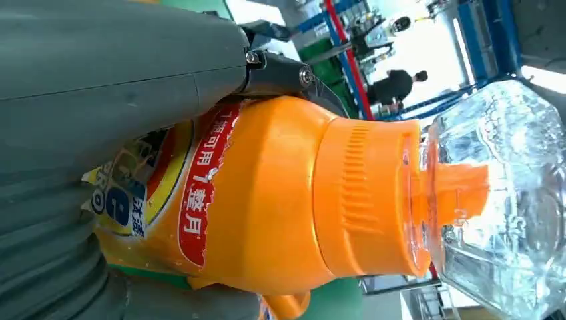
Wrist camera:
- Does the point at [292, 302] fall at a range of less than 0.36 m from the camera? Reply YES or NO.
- NO
